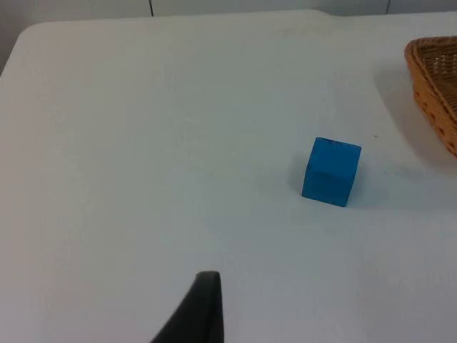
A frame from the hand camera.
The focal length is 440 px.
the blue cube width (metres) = 0.047
